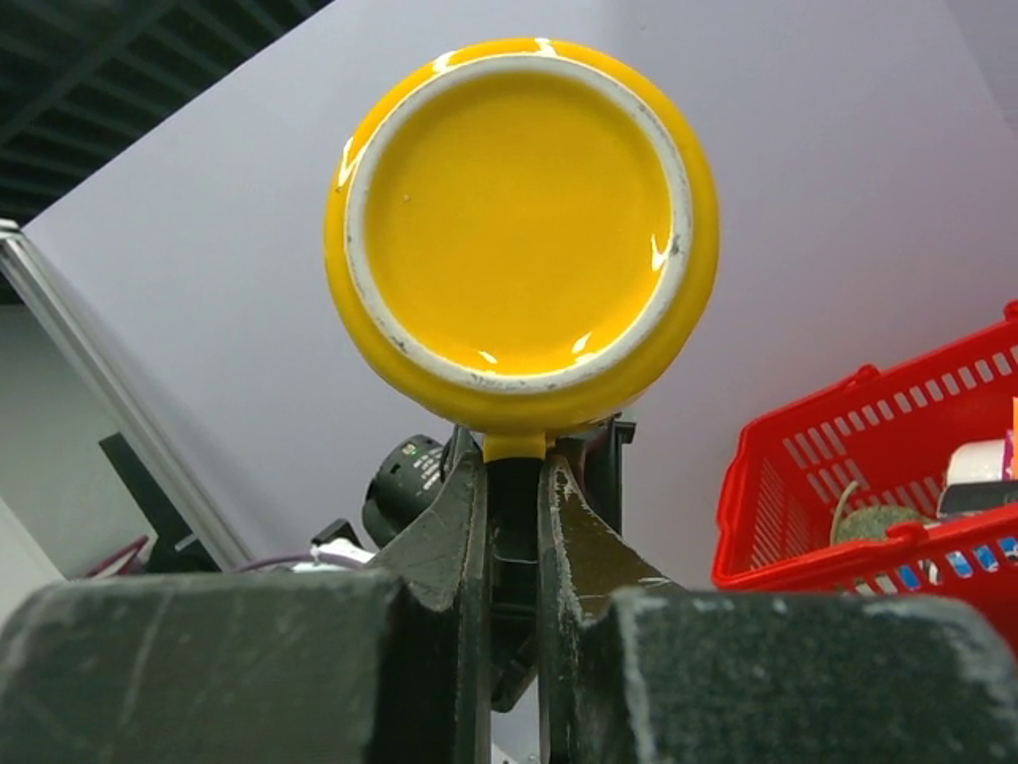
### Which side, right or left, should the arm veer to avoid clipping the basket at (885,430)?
Left

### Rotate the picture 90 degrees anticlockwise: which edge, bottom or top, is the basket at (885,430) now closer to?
Top

